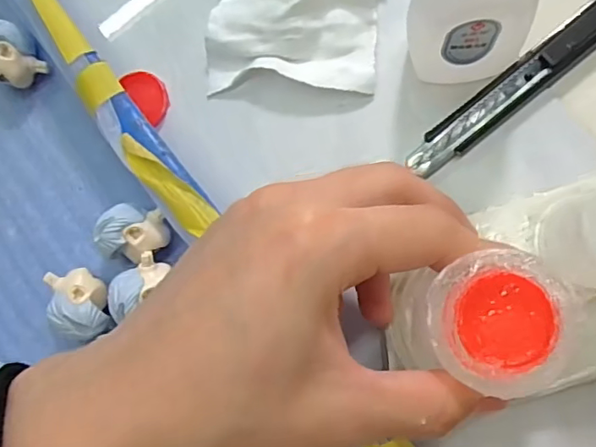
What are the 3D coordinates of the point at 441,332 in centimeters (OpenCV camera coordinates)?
(3.9, 2.9, 14.0)

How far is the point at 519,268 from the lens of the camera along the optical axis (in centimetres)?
14.0

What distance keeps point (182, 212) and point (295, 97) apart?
0.235 feet

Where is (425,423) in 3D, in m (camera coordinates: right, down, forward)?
(0.034, 0.053, 0.139)

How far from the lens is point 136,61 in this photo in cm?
23.8

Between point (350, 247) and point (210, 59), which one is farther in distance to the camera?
point (210, 59)

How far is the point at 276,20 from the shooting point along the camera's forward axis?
22.0 cm

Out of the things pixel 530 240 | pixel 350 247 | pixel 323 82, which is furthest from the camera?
pixel 323 82

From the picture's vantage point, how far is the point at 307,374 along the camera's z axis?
0.13 metres

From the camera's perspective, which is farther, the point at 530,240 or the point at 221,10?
the point at 221,10

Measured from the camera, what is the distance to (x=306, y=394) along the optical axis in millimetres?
129

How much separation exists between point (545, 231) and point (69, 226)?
0.20 meters

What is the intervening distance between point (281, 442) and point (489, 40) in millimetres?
153

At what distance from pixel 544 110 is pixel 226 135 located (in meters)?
0.13

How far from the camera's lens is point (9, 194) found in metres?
0.24

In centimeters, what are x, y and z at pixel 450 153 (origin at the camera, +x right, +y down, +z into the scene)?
(6.1, -2.8, 20.9)

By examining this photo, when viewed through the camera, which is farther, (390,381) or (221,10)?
(221,10)

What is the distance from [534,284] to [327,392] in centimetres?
6.1

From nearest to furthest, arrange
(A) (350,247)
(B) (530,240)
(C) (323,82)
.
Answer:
(A) (350,247) → (B) (530,240) → (C) (323,82)

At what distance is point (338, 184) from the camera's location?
152 millimetres

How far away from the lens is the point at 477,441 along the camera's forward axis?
0.20 m

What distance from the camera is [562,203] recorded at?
0.639 feet
